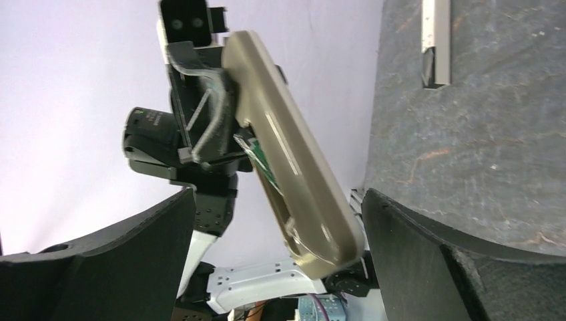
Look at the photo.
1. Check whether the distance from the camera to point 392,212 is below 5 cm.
no
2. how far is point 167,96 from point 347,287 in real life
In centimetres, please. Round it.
58 cm or so.
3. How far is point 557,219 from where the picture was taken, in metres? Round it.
Close to 0.24 m.
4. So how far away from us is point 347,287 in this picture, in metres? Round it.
Roughly 0.44 m from the viewpoint.
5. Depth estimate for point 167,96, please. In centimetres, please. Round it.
That's 70 cm.
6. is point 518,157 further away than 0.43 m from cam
no
